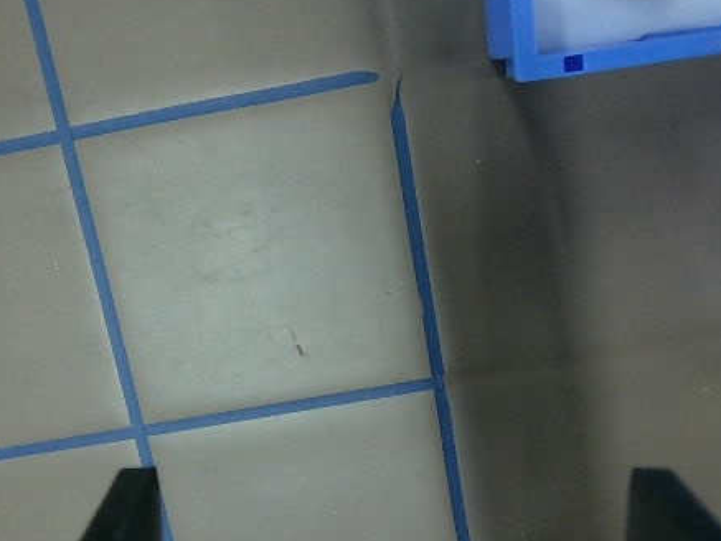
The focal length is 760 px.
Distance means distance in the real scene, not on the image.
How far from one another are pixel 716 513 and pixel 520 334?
22.1 centimetres

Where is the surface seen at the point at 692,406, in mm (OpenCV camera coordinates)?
(255, 105, 609)

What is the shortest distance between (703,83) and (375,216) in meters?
0.248

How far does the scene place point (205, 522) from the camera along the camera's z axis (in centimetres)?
62.9

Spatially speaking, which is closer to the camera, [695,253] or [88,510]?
[695,253]

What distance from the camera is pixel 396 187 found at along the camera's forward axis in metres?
0.561

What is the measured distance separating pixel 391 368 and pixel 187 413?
0.166 m

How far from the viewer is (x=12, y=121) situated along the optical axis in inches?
21.33

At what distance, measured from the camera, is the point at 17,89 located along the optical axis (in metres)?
0.536

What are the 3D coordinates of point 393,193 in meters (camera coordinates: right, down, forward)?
(0.024, -0.057, 0.562)

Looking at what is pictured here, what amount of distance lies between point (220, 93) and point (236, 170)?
0.187ft

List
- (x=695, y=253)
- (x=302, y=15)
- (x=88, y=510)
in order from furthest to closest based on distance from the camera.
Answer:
(x=88, y=510), (x=695, y=253), (x=302, y=15)

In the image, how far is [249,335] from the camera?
588 millimetres

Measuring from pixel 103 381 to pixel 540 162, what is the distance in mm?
374

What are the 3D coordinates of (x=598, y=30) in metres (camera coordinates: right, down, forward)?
(0.158, -0.160, 0.511)

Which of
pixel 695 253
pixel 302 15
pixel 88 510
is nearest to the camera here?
pixel 302 15

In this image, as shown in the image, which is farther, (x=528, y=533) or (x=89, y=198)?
(x=528, y=533)

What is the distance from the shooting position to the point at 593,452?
2.026 feet

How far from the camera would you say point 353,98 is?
21.38 inches

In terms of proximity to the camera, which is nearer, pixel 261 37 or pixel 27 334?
pixel 261 37

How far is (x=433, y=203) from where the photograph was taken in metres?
0.564

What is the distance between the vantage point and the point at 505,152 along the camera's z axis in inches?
21.88

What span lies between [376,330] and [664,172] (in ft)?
0.783
